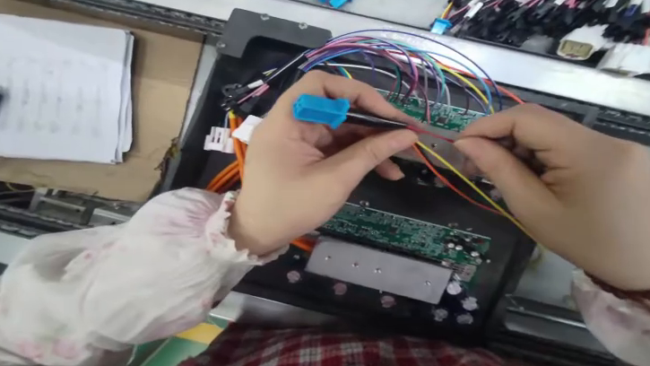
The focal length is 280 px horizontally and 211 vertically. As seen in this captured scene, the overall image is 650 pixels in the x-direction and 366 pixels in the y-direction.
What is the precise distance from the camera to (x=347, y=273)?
0.771 feet

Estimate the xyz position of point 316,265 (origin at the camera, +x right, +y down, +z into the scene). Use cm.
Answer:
(-0.5, 8.5, 23.7)

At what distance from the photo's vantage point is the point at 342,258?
234mm

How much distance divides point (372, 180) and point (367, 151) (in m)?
0.11

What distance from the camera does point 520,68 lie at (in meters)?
0.21

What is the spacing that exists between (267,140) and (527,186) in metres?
0.13

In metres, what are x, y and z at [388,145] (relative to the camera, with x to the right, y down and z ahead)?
(0.034, -0.027, 0.145)

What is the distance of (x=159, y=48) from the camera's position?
35.4 centimetres

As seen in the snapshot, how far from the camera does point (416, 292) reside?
23.1cm

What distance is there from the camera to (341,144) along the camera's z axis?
0.552ft

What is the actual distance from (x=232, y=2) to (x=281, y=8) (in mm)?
44

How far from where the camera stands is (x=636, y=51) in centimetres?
18.8

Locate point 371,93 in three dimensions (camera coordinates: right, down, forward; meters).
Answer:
(0.022, -0.057, 0.126)

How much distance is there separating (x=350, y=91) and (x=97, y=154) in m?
0.40

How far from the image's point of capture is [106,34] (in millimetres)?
336

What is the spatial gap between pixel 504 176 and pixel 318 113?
0.10m

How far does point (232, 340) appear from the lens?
0.26 meters
